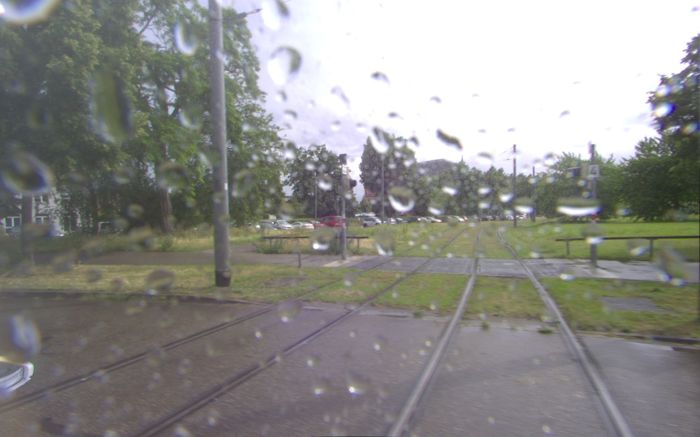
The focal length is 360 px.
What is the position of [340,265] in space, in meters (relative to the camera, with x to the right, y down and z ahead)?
(-0.32, 1.29, 11.90)

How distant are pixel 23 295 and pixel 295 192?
69208 millimetres

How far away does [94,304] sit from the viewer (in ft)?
22.7

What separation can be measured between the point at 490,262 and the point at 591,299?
6236 millimetres

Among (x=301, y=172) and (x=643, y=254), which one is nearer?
(x=643, y=254)

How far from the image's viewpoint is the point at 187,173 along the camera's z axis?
18.4m

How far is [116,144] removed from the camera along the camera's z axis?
10747 mm

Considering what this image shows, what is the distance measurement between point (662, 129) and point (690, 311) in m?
10.7

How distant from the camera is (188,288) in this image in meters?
7.48

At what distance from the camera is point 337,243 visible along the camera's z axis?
15844 mm

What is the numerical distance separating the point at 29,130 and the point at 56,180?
1592 centimetres

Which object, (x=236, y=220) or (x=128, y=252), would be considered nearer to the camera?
(x=128, y=252)

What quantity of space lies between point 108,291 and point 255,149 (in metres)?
22.9

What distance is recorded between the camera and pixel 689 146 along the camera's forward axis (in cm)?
1330

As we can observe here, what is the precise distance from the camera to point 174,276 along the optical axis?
30.7ft

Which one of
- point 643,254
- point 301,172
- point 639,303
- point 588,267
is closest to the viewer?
point 639,303

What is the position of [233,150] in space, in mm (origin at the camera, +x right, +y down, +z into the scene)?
(-9306, -5721, 28591)

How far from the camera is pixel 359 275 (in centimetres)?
998

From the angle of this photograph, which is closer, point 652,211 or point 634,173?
point 652,211

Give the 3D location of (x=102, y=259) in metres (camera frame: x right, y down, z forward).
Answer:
(-9.72, 1.30, 14.02)

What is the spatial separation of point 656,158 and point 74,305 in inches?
1752

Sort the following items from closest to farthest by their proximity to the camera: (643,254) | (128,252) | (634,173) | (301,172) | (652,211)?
(643,254)
(128,252)
(652,211)
(634,173)
(301,172)

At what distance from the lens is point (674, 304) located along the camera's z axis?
5982 mm
